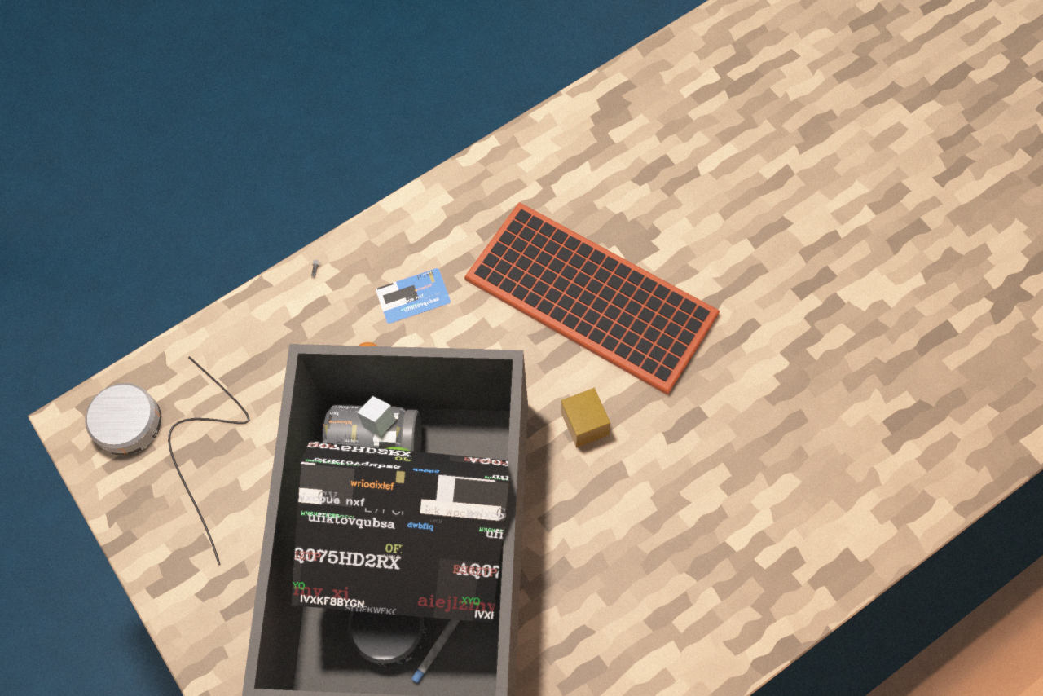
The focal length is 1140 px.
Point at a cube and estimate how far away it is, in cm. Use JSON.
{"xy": [376, 416], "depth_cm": 129.3}
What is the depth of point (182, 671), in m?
1.30
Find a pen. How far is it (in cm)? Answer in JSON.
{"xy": [434, 650], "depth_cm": 128.6}
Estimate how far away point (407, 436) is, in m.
1.32
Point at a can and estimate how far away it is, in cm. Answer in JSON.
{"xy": [123, 419], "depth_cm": 138.6}
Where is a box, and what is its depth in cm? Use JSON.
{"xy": [399, 531], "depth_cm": 115.8}
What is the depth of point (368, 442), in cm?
131.8
